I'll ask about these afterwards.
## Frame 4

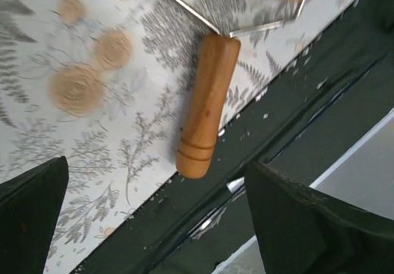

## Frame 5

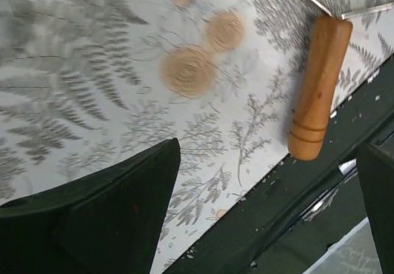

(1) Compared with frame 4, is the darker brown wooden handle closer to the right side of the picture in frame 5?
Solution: yes
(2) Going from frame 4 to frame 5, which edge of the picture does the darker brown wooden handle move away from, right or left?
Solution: left
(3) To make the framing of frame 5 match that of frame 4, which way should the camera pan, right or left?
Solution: right
